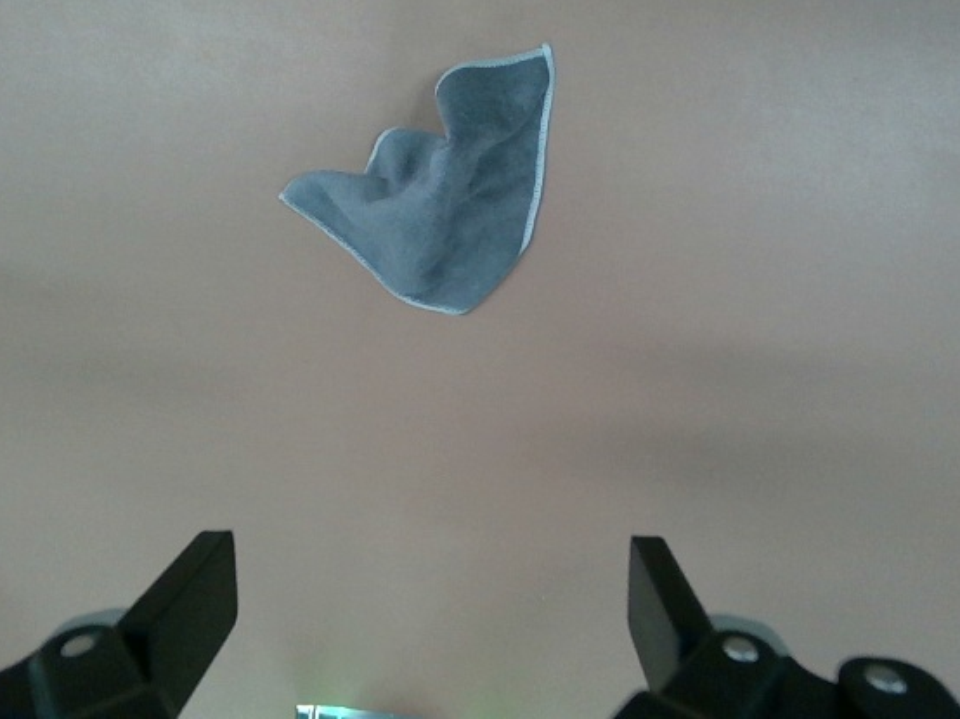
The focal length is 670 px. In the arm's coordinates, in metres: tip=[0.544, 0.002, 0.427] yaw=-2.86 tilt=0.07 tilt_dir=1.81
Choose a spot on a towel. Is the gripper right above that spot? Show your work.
Towel: at (437, 217)
Going straight down, the gripper lands at: (466, 284)
Gap right in the image: about -0.021 m
Gap up in the image: about 0.059 m
Image right, in the arm's axes = (cos(yaw), sin(yaw)) = (cos(-2.86), sin(-2.86)) = (-0.961, -0.278)
Image up, in the arm's axes = (-sin(yaw), cos(yaw)) = (0.278, -0.961)
Move = gap right * image right + gap up * image up = -0.021 * (-0.961, -0.278) + 0.059 * (0.278, -0.961) = (0.037, -0.051) m
Goal = tip + move = (0.544, 0.002) + (0.037, -0.051) = (0.581, -0.049) m
Length of the move = sqrt(0.037^2 + (-0.051)^2) = 0.063 m
Lined up (within 0.02 m)? 0.063 >= 0.02, so no
